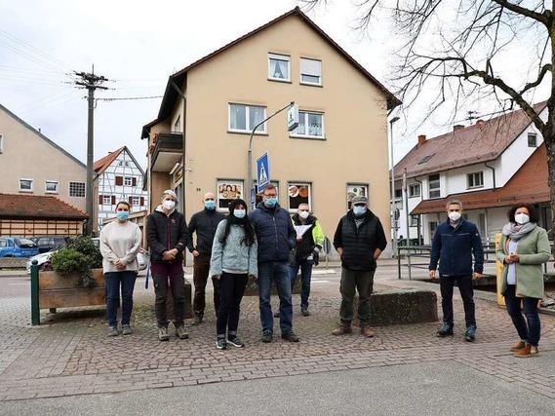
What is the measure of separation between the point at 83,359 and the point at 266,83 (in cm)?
2030

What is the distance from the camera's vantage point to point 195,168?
22.7 meters

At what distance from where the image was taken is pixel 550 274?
12.9m

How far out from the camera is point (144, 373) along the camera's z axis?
510 cm

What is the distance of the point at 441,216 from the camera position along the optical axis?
117ft

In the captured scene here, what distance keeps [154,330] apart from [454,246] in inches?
166

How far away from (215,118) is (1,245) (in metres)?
13.1

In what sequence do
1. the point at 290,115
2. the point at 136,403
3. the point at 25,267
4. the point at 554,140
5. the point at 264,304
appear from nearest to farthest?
the point at 136,403 < the point at 264,304 < the point at 554,140 < the point at 290,115 < the point at 25,267

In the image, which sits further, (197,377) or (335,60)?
(335,60)

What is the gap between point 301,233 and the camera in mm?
8317

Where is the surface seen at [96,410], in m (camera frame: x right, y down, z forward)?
(-1.44, 1.61, 4.09)

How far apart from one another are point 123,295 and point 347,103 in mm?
20648

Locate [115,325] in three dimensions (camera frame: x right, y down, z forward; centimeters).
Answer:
(-219, 159, 693)

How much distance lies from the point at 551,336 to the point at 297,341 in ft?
11.3

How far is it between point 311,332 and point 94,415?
361 cm

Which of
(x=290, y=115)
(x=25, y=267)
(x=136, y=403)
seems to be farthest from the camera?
(x=25, y=267)

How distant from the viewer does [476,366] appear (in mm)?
5299

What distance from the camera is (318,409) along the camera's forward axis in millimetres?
4091

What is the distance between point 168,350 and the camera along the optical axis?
6.06 metres

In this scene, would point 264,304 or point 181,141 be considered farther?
point 181,141

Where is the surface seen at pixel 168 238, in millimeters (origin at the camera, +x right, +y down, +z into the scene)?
(-1464, 405, 6867)

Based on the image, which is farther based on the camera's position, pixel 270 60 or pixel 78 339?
pixel 270 60

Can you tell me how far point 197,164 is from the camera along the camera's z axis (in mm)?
22726
